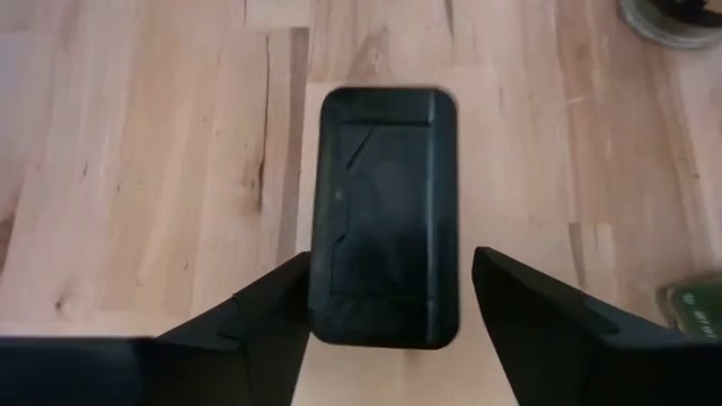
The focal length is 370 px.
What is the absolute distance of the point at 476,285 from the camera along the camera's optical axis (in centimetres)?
10.5

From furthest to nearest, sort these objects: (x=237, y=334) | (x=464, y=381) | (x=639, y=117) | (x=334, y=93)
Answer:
(x=639, y=117), (x=464, y=381), (x=334, y=93), (x=237, y=334)

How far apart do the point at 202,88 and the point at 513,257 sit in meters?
0.163

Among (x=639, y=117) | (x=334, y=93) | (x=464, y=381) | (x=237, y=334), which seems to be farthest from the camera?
(x=639, y=117)

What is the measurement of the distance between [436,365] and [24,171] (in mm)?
207

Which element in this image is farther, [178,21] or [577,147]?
[178,21]

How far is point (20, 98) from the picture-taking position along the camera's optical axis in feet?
0.589

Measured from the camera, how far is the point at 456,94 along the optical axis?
0.170 meters

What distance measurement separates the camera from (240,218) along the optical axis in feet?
0.529

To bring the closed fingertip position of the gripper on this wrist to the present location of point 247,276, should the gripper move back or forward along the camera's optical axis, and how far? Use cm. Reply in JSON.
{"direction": "forward", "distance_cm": 4.6}

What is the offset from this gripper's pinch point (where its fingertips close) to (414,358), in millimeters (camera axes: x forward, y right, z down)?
(36, 10, 42)

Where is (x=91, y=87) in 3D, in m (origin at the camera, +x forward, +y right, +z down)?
(0.179, -0.135, -0.059)

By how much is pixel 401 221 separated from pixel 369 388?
98mm

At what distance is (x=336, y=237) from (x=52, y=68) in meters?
0.201

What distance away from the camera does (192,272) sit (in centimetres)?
15.7

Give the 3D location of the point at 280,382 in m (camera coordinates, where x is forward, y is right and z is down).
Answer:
(0.077, -0.018, 0.037)

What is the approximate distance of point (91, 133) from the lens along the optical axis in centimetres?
17.4

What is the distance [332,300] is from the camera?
0.073 m

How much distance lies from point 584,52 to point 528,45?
0.026m

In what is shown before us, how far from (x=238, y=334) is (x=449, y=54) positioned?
160 millimetres

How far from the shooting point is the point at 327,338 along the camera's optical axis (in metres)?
0.074

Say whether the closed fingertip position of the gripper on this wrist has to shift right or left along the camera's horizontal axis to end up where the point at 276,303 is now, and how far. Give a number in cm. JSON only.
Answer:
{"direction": "left", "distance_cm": 2.8}

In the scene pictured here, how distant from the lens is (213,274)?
15.6 cm

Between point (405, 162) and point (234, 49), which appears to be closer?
point (405, 162)

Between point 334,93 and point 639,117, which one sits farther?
point 639,117

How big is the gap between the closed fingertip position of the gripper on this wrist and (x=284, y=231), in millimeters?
67

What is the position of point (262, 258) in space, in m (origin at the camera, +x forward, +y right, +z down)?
(0.157, -0.044, 0.022)
